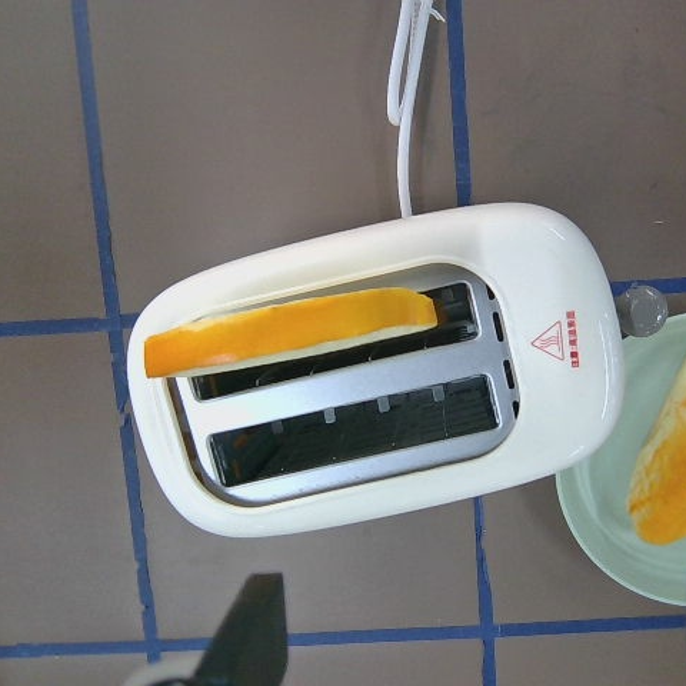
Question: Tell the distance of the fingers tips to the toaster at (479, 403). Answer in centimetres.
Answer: 16.7 centimetres

